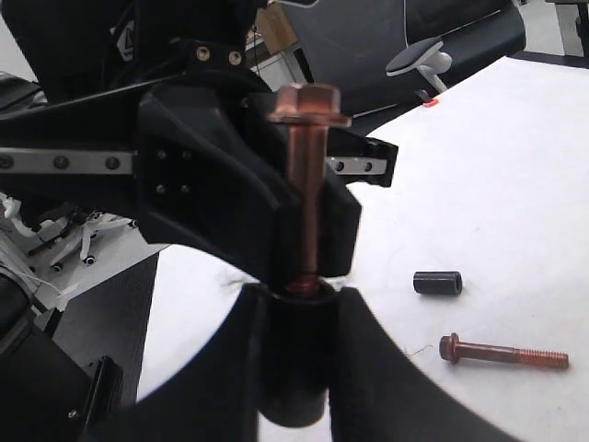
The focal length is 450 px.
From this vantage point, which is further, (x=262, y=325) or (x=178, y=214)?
(x=178, y=214)

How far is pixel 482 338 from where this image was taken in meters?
0.305

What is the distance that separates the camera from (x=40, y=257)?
1780mm

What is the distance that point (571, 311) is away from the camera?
0.291 meters

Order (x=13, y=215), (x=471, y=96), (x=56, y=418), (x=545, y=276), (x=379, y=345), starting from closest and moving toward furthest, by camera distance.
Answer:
(x=379, y=345) → (x=545, y=276) → (x=56, y=418) → (x=471, y=96) → (x=13, y=215)

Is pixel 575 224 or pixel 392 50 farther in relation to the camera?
pixel 392 50

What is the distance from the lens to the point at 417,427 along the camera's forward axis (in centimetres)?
6.2

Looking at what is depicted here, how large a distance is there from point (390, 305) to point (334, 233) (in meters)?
0.284

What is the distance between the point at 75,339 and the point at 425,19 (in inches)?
49.91

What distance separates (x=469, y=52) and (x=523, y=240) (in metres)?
1.051

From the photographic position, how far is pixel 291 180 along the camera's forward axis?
0.103m

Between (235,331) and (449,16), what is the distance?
147.1 centimetres

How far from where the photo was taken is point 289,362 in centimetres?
10.4

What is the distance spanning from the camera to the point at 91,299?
57.3 cm

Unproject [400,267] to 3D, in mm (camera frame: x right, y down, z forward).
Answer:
(91, 58, 400)

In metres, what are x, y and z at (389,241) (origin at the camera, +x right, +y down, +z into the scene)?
(0.089, 0.038, 0.437)

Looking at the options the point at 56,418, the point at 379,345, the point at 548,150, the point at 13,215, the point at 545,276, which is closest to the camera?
the point at 379,345

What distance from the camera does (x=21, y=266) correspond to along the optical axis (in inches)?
66.57

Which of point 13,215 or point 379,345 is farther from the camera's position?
point 13,215

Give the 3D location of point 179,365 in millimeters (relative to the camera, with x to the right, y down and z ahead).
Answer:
(-112, 154, 432)

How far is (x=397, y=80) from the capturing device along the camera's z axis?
54.52 inches

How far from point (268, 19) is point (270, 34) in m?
0.053

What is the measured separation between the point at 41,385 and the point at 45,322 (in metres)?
0.219
